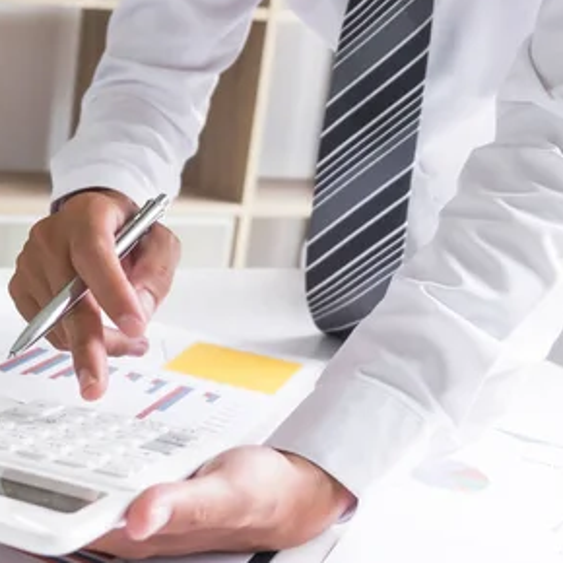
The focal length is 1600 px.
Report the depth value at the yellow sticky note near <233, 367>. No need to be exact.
1018 mm.
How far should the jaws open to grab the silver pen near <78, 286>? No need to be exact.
10 mm.
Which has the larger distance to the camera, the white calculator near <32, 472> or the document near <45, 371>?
The document.
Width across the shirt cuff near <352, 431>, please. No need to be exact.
70 mm.
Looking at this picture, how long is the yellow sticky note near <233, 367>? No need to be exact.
77 mm.
